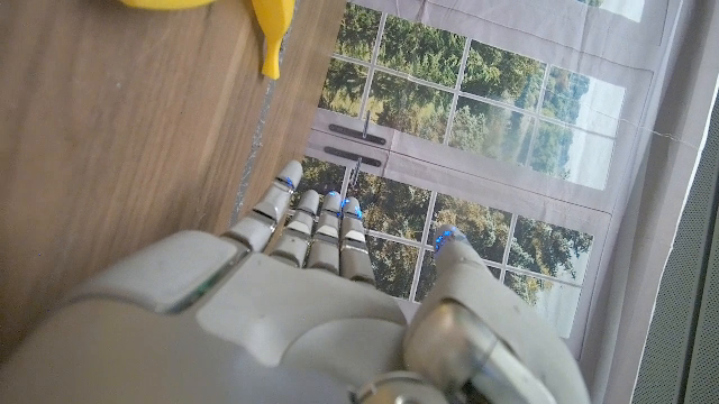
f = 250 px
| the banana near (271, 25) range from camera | 8 inches |
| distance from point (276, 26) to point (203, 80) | 3 inches |
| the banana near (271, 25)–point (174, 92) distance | 4 inches |
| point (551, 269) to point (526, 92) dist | 15 inches |
